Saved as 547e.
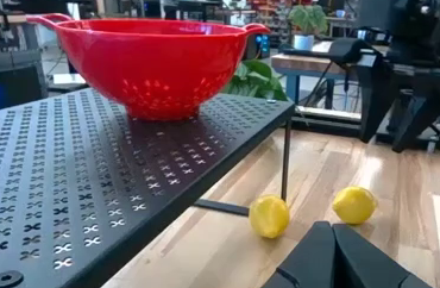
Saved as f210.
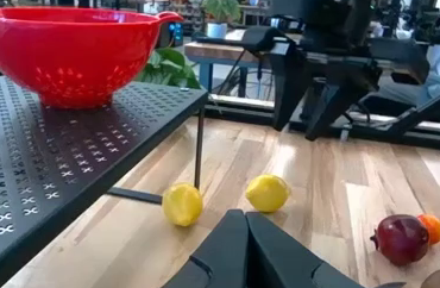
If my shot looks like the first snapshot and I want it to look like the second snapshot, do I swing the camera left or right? right
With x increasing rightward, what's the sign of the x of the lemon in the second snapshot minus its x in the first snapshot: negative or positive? negative
